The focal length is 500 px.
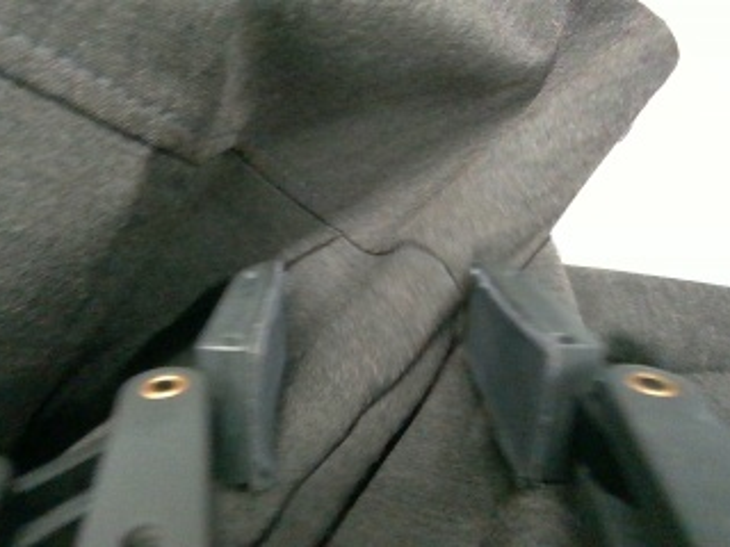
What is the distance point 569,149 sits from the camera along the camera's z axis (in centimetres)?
12.7

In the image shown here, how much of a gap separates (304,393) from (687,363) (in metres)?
0.141

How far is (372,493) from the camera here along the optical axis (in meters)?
0.090

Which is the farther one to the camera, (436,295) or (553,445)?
(436,295)

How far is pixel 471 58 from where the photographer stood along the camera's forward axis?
0.343ft

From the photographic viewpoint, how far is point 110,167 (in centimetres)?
7.2

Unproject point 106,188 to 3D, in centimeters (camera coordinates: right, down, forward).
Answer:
(-4.0, -1.3, 7.3)

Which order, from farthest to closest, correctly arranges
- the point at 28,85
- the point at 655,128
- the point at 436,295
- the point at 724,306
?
the point at 655,128
the point at 724,306
the point at 436,295
the point at 28,85

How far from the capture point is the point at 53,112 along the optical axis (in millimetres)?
68

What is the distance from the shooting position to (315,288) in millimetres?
108

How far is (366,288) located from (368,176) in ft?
0.092

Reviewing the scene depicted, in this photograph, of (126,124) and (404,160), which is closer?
(126,124)

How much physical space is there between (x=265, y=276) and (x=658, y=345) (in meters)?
0.140

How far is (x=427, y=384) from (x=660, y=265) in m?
0.121

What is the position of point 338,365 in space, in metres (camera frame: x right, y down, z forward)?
(-0.005, 0.018, 0.095)

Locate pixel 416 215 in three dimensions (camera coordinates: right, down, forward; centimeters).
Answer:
(1.2, -1.4, 12.1)

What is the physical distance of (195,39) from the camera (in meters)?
0.073

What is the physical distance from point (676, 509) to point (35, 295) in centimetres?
8.6

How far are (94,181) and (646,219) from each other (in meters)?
0.185

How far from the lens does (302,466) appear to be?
85mm

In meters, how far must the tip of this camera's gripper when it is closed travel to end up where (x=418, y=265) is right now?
0.015

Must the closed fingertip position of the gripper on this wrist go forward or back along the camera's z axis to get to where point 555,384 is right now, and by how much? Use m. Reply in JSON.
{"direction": "back", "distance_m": 0.042}

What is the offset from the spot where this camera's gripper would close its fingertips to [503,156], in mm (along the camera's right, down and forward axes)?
(33, -37, 12)

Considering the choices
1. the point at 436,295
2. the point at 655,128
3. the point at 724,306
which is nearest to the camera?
the point at 436,295

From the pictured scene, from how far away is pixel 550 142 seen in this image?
126 mm

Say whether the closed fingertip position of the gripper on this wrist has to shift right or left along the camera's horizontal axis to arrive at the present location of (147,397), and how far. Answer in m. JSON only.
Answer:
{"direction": "left", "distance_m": 0.030}

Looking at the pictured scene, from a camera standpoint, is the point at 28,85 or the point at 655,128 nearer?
the point at 28,85
